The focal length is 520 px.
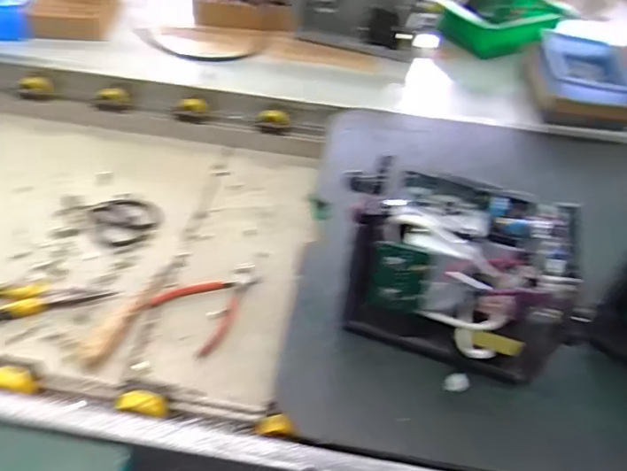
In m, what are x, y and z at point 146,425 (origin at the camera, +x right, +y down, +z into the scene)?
(-0.157, 0.179, 0.491)

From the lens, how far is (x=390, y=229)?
0.508 meters

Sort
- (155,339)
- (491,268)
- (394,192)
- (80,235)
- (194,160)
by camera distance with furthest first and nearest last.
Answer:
(194,160)
(80,235)
(155,339)
(394,192)
(491,268)

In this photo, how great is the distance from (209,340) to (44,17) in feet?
2.850

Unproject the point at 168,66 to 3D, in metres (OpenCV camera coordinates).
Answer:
(-0.260, -0.303, 0.937)

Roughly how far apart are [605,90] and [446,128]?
388mm

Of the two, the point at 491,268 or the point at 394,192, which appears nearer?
the point at 491,268

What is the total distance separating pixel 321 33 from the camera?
108.8 cm

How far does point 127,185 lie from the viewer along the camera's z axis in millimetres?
834

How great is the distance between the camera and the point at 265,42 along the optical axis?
100.9 centimetres

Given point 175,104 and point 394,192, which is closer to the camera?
point 394,192

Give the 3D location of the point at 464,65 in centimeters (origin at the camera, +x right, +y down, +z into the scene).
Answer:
(32.6, -36.8, 112.8)

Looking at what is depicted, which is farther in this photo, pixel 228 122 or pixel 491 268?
pixel 228 122

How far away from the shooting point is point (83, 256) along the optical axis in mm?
726

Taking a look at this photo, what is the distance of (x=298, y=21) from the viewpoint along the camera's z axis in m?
1.087

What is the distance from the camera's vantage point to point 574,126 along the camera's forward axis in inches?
44.54

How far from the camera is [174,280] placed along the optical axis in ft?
2.329

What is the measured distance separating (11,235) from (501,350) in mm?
674

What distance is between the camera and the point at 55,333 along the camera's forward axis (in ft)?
2.111

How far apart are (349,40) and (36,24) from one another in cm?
66.3

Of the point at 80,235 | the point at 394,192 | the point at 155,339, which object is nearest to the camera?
the point at 394,192

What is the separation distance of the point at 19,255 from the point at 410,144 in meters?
0.614

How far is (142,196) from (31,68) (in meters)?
0.370
